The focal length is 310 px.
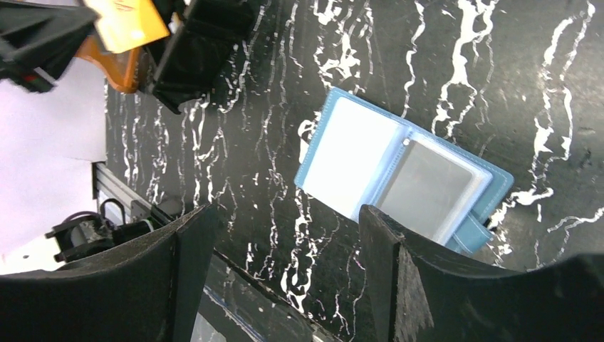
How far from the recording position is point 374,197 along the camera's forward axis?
266mm

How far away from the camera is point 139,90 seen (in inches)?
21.95

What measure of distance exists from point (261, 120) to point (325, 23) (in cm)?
12.7

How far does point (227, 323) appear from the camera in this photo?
0.46m

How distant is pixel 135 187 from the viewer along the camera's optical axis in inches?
24.22

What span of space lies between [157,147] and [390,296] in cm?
53.1

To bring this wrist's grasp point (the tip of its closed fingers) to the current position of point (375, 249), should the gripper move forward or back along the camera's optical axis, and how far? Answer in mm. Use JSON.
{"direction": "back", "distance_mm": 32}

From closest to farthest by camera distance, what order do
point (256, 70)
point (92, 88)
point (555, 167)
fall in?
point (555, 167) < point (256, 70) < point (92, 88)

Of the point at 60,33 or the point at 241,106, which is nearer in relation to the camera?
the point at 60,33

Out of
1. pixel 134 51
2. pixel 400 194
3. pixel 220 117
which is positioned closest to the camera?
pixel 400 194

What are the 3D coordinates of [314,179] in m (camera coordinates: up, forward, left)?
(-0.005, 0.294, -0.011)

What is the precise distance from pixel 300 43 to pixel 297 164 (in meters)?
0.12

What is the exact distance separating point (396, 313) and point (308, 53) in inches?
10.73

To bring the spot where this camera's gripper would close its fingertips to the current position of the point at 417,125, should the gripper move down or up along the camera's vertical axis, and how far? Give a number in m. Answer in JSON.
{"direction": "up", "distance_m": 0.057}

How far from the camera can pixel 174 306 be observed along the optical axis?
0.320 ft

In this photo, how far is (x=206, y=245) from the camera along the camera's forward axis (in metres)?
0.13

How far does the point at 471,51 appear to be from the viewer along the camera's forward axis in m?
0.22

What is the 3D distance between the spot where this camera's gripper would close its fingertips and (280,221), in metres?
0.21

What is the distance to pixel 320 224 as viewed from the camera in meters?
0.32

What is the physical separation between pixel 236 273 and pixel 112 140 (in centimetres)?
45.9

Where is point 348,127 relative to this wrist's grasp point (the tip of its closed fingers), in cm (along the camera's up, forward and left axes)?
(5.8, 11.6, -4.7)

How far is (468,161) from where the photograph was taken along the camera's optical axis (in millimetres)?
215

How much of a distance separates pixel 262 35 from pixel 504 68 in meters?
0.24

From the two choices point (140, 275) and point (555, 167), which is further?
point (555, 167)

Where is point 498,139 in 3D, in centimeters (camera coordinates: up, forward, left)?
(2.4, 21.3, -13.7)

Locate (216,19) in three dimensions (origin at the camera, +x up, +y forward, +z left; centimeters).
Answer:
(16.6, 32.9, 9.2)
